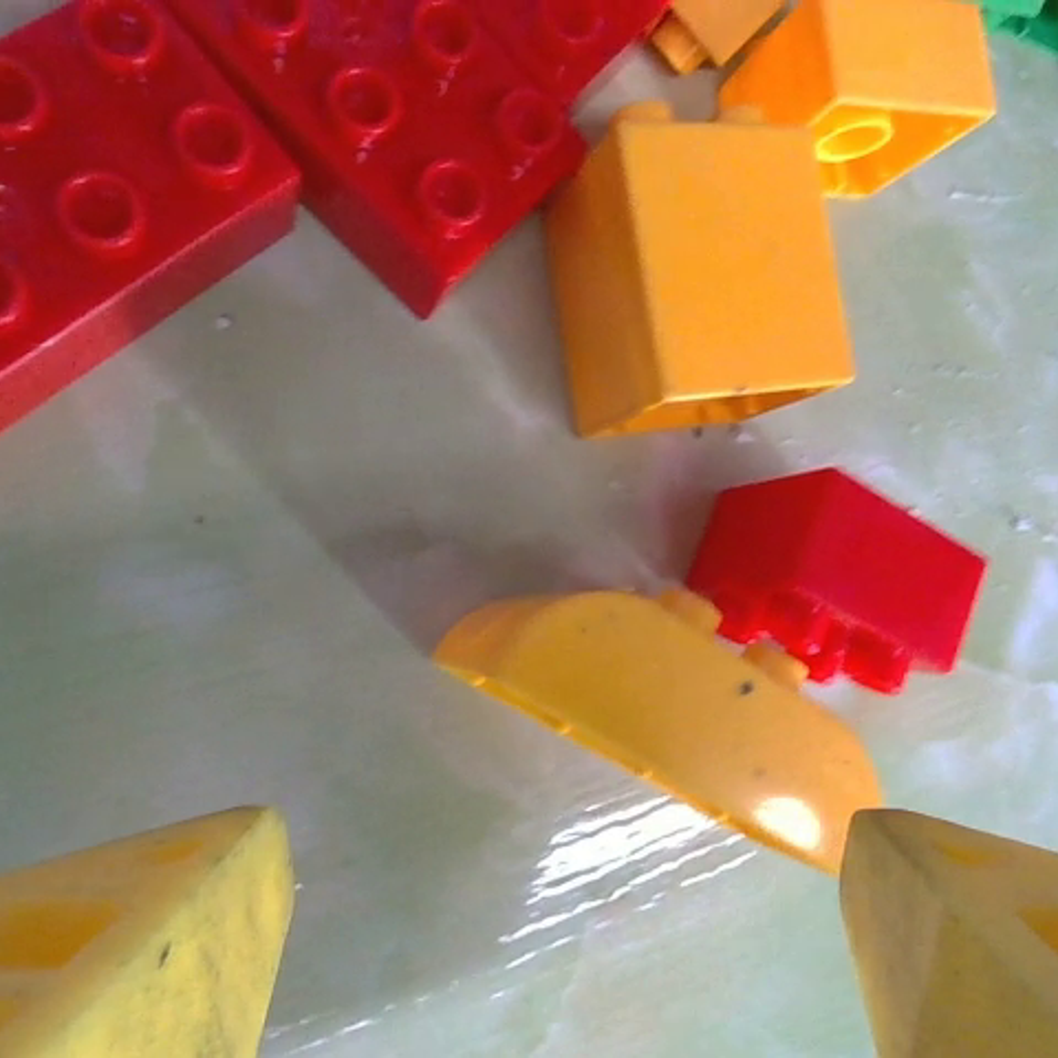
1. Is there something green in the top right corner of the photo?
Yes, there is.
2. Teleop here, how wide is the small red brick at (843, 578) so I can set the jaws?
2.7 centimetres
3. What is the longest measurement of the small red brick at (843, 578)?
4.3 centimetres
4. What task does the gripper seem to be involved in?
It seems to be picking up or sorting toy building bricks.
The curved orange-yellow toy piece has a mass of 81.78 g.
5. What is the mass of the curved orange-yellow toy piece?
81.78 g
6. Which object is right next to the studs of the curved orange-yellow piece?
A small red toy brick is right next to its studs.
